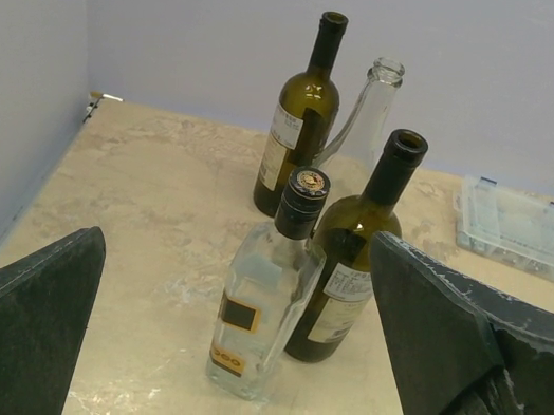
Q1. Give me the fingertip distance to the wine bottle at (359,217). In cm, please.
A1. 25.5 cm

